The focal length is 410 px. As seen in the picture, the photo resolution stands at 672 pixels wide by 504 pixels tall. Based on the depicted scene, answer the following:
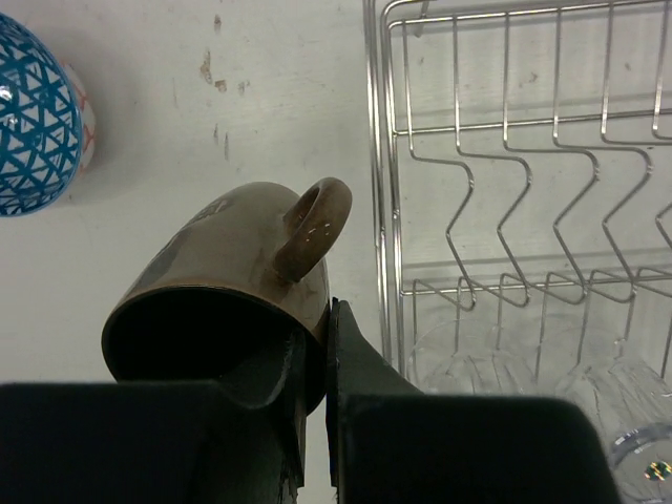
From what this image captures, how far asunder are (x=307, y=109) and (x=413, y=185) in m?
0.090

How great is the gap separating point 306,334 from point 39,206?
22.5cm

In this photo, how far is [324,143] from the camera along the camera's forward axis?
284 mm

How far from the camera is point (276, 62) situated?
269mm

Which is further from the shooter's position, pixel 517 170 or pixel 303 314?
pixel 517 170

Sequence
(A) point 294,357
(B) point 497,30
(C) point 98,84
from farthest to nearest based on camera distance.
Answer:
(C) point 98,84 > (B) point 497,30 > (A) point 294,357

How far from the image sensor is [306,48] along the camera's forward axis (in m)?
0.266

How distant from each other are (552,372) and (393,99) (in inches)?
9.63

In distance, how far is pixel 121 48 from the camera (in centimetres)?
27.0

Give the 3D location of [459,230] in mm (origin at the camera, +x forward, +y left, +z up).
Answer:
(296, -85, 18)

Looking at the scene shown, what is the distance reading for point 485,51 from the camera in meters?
0.260

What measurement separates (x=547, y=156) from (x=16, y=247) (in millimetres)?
402

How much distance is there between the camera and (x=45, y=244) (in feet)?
1.032

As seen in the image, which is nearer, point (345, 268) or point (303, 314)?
point (303, 314)

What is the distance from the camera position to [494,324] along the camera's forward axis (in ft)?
1.043

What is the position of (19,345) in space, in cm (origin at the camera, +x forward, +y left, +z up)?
(34.4, 27.5, -7.7)

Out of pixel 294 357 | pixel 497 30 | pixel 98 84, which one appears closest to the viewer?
pixel 294 357

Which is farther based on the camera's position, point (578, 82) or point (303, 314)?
point (578, 82)

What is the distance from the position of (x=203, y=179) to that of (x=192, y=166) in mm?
11

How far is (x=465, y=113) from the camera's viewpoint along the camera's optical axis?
272 mm

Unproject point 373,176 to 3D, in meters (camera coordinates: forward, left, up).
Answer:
(0.289, -0.022, 0.055)

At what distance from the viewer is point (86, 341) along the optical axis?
34.0cm

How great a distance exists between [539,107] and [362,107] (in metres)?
0.117
